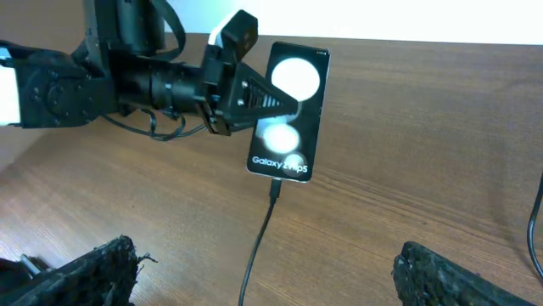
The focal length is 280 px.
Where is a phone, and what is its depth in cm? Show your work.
Location: (285, 134)
Endpoints: (278, 177), (299, 46)
Size in pixels = √((299 - 278)² + (177 - 46)²) = 133 px
Real size ≈ 15.5 cm
Distance from the camera = focal length · real size / size in pixels = 280 · 15.5 / 133 = 32.6 cm
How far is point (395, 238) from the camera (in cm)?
37.3
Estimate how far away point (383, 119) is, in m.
0.505
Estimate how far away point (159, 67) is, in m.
0.286
